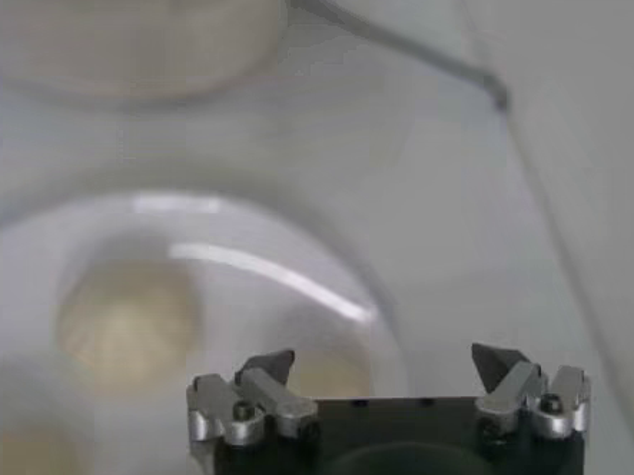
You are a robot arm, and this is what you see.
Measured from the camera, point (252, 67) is 43.6 cm away.
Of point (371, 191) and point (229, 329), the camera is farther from point (371, 191).
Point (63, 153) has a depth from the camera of 37.0 cm.
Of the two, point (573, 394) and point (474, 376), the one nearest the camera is point (573, 394).
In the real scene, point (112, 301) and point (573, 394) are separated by 24.4 cm, point to point.
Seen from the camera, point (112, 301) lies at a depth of 28.3 cm.
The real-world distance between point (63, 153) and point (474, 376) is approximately 34.8 cm.
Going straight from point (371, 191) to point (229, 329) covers 16.6 cm.
